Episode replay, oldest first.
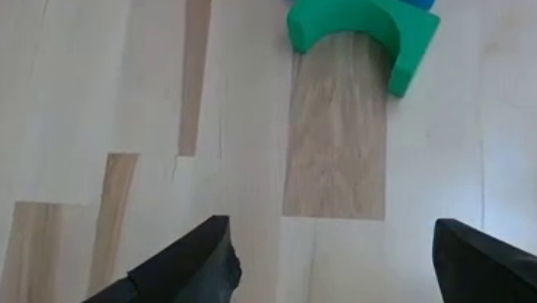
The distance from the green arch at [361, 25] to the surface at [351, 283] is 12 cm.
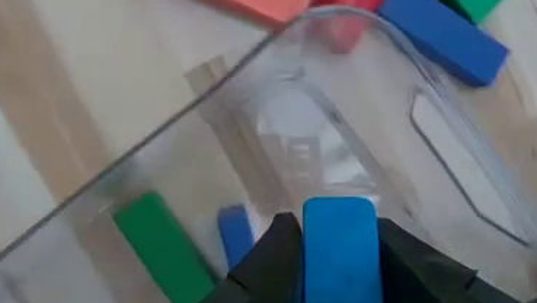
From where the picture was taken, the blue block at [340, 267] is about 9 cm away.
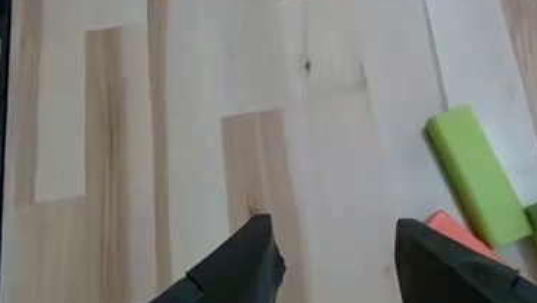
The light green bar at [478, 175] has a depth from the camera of 24 cm.
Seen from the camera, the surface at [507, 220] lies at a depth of 23 cm.
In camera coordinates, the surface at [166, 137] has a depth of 29 cm.
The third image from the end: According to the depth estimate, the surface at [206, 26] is 24 cm from the camera.
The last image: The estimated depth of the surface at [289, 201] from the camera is 27 cm.
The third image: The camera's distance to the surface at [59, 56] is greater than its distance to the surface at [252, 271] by 24 cm.
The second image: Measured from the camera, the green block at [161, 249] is 24 cm away.
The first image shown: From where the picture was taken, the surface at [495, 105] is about 21 cm away.
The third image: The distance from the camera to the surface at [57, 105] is 31 cm.
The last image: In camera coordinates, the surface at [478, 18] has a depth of 28 cm.
